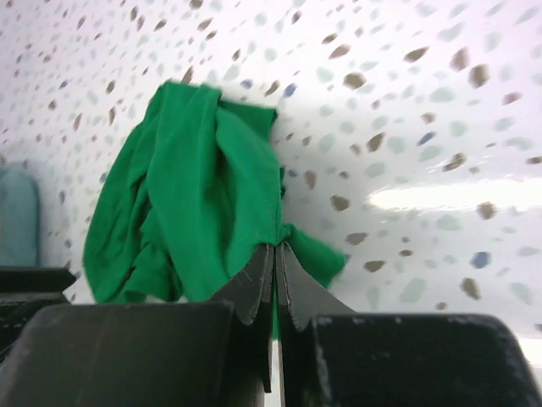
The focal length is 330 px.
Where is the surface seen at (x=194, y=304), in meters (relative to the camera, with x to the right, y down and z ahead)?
(-0.009, 0.010, 0.034)

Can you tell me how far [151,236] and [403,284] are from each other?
0.900ft

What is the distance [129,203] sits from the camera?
407 millimetres

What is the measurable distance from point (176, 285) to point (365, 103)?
28.1 cm

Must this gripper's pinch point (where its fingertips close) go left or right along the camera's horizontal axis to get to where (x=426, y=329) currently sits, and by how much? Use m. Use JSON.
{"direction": "right", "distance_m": 0.016}

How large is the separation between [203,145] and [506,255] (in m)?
0.273

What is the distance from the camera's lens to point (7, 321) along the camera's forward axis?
18.6 cm

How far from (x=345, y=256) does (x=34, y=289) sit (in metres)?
0.252

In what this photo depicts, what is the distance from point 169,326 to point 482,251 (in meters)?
0.311

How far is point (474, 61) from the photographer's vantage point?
0.299 metres

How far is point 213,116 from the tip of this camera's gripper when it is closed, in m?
0.188

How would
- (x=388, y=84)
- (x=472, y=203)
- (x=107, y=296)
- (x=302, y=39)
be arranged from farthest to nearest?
(x=107, y=296), (x=302, y=39), (x=388, y=84), (x=472, y=203)

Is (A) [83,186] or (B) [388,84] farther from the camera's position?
(A) [83,186]

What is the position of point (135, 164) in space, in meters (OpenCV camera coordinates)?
(-0.171, -0.054, 0.401)

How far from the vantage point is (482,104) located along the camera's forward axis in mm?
293

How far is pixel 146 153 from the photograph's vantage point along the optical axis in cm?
39.6

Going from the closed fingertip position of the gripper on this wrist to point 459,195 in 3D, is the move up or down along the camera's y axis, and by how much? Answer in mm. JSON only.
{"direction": "up", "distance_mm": 30}

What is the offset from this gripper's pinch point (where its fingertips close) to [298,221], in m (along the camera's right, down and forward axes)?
(0.023, -0.004, 0.200)

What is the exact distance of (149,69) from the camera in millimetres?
457

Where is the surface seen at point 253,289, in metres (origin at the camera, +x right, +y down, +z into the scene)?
(-0.007, 0.022, 0.090)

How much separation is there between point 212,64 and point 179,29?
3.36 inches

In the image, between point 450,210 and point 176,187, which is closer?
point 450,210

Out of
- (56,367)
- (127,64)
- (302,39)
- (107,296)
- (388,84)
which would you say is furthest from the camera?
(127,64)

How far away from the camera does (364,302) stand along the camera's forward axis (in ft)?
1.034

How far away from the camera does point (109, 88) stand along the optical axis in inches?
19.09

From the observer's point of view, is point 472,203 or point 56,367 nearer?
point 56,367

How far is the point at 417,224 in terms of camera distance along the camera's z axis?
11.96 inches
